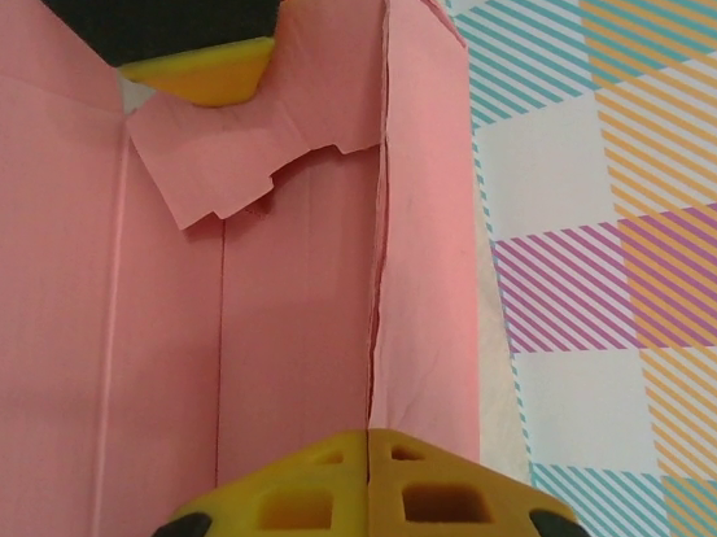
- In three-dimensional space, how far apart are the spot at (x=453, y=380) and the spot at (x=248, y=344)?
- 0.068 metres
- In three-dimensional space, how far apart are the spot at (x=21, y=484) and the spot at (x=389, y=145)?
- 0.119 metres
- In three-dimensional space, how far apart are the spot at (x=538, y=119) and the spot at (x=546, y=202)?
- 0.058 metres
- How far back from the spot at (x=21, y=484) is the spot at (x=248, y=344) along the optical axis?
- 0.035 metres
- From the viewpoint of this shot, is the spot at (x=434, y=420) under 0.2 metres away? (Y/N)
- Y
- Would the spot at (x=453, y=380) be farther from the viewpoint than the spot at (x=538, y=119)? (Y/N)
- N
